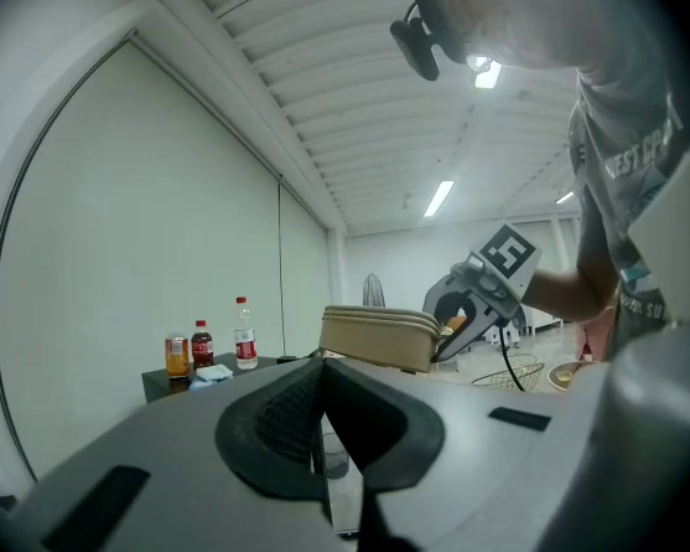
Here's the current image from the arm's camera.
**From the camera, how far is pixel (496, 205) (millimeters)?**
~3362 millimeters

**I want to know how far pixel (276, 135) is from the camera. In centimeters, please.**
~129.1 centimeters

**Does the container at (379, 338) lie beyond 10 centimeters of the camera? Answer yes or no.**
yes

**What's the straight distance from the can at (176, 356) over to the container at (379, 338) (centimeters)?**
~51.8 centimeters

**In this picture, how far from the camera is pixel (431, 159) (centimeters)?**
~213.6 centimeters

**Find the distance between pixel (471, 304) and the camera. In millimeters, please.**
~225 millimeters

